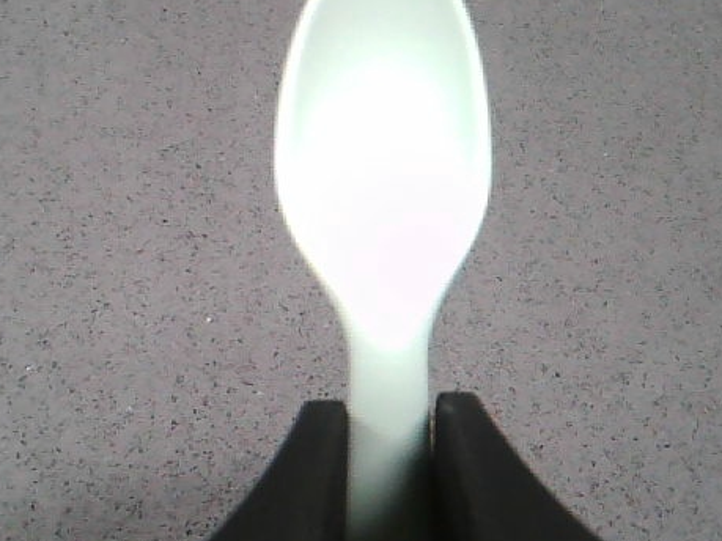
point (2, 3) observed depth (meters)	0.52
less depth (point (156, 381) vs point (447, 415))	point (447, 415)
point (246, 485) vs point (491, 373) farther	point (491, 373)
depth to point (249, 447) (meters)	0.40
point (383, 125) camera depth (meters)	0.15
measured distance point (383, 125) to point (156, 381) (meters)	0.29
estimated 3D distance, point (2, 3) to point (491, 373) (meters)	0.40
